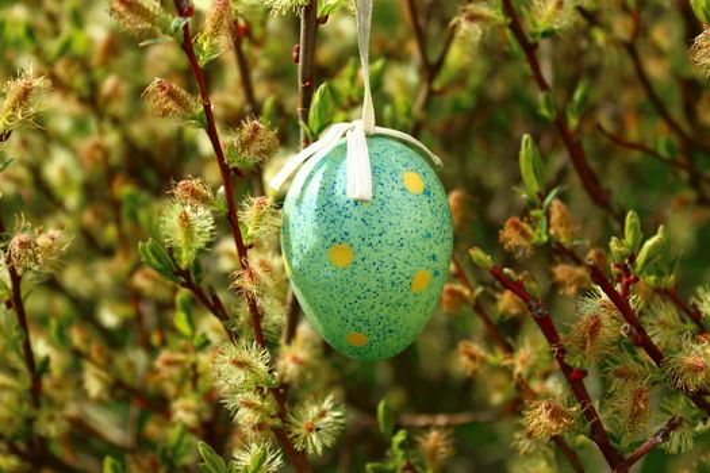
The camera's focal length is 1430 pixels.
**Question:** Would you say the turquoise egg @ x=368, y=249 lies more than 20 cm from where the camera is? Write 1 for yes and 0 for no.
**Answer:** 1

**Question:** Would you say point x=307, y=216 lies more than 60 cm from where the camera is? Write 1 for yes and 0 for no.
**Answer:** 0

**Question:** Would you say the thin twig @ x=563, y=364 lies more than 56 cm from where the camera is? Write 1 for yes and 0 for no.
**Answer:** 0

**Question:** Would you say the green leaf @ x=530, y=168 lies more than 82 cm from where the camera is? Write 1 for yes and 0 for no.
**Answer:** 0

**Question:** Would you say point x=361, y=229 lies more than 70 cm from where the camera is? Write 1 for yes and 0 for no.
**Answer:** 0

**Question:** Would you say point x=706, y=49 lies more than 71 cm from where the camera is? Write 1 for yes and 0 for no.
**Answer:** 0

